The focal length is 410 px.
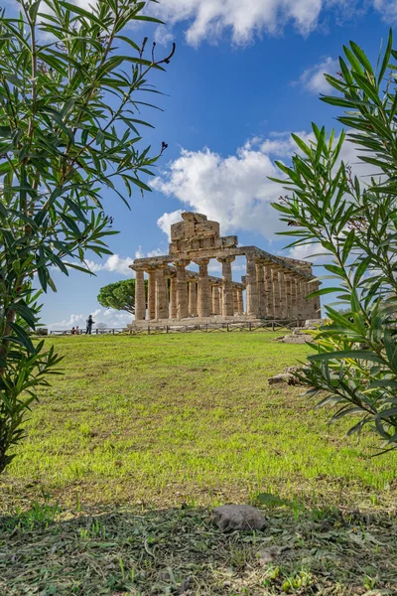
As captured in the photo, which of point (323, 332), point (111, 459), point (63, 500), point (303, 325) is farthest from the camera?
point (303, 325)

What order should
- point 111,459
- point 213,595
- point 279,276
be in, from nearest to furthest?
point 213,595 → point 111,459 → point 279,276

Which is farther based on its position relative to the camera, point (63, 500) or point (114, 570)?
point (63, 500)

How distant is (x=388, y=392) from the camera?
2.50m

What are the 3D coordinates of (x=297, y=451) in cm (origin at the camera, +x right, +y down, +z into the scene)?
(124, 192, 516)

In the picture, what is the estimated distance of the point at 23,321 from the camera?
352 cm

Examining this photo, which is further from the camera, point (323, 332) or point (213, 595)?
point (323, 332)

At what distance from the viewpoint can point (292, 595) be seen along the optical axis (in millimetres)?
2070

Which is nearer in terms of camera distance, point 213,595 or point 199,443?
point 213,595

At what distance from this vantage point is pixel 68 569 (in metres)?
2.41

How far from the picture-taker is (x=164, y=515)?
10.4ft

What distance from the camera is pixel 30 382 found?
3.13m

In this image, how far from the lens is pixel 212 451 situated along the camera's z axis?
5297 millimetres

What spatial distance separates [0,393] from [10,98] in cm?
204

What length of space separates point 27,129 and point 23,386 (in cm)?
189

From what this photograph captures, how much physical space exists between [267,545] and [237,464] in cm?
211

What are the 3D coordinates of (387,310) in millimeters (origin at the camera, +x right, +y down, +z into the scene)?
(937, 61, 2035)

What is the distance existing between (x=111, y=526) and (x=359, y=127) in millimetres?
3028

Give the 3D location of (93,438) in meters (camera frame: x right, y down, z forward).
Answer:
(-1.59, 2.13, 6.22)

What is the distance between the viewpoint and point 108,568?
240cm

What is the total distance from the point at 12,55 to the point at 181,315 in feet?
128

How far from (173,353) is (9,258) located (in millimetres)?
12828

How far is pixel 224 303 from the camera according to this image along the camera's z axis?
126ft
